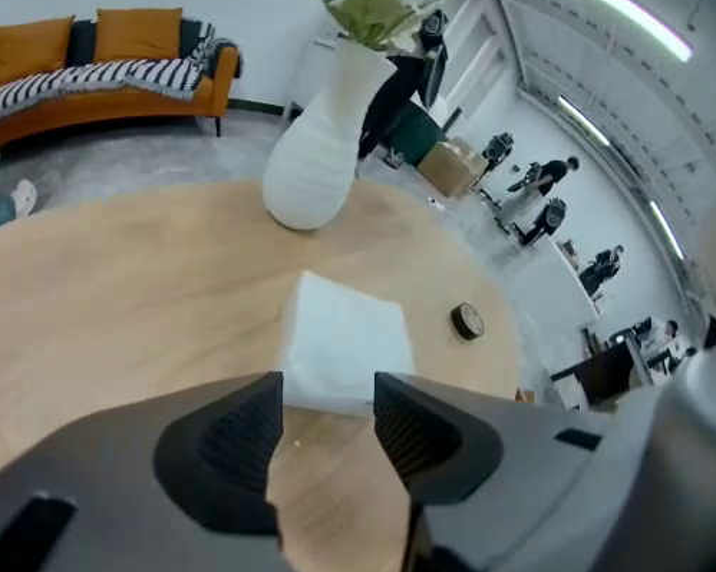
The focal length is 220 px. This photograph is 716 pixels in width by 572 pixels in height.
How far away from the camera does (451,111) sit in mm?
3133

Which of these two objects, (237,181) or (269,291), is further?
(237,181)

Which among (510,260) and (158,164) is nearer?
(158,164)

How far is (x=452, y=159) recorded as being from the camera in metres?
2.33

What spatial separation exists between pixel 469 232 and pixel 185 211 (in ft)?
8.24

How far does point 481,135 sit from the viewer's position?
4.25 meters

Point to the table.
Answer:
(88, 297)

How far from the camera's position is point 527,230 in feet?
14.83

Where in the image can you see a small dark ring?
[467,324]

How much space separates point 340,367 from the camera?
13.7cm

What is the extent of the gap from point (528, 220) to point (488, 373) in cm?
591.3

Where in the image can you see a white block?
(343, 347)

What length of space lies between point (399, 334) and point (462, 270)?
1.075ft

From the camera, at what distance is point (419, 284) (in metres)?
0.33

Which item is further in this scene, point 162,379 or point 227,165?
point 227,165

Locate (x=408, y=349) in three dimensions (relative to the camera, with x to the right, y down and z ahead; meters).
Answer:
(0.042, 0.052, 0.177)

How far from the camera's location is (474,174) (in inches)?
96.79

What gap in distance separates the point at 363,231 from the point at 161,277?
0.27 metres

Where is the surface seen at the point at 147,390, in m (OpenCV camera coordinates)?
(-0.140, 0.075, 0.101)

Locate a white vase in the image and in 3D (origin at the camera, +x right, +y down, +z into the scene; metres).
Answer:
(316, 148), at (-0.037, -0.130, 0.180)

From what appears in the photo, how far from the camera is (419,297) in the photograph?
12.17 inches
